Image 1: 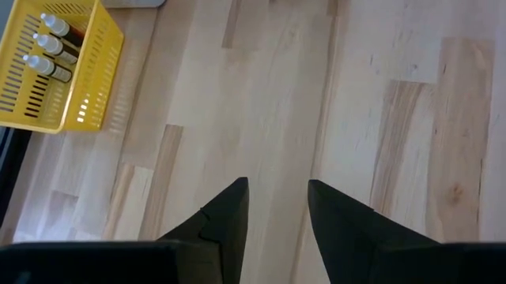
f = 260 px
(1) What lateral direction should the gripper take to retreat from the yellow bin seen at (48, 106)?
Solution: right
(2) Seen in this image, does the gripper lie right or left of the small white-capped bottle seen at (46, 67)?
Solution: right
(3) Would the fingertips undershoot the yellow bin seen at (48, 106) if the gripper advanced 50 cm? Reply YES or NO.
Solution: NO
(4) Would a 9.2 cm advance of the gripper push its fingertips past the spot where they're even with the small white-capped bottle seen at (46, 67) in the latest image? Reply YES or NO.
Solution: NO
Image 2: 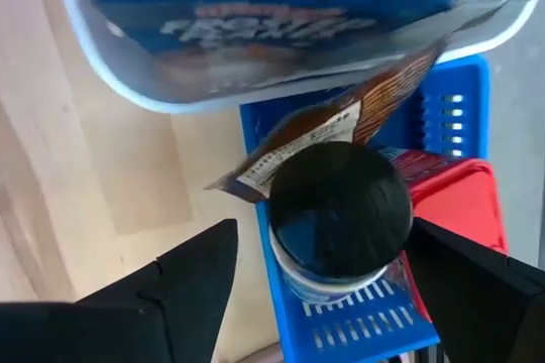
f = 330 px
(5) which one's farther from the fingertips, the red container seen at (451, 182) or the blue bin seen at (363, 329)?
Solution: the blue bin
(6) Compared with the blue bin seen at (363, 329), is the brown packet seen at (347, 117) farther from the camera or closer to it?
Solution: closer
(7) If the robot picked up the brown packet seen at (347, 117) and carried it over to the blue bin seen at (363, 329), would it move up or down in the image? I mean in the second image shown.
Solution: down
